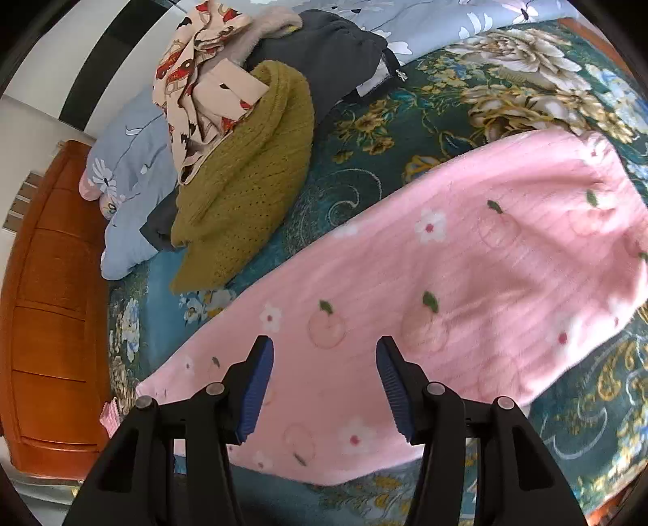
1. How much more remote from the camera is the point at (298,114) than the pink fleece garment near (446,283)?
65 millimetres
2. Compute the depth of the point at (342,81) in camera coordinates.
254 millimetres
3. Which of the point at (419,452) or the point at (466,149) is the shorter distance from the camera?
The point at (419,452)
4. Which of the two, the point at (289,314) or the point at (278,215), is further from the camera?
The point at (278,215)
5. What's the z-distance of the point at (301,285) from the camera?
248 millimetres
6. How far do you reckon the pink fleece garment near (446,283) is from the point at (419,452)?
138 millimetres
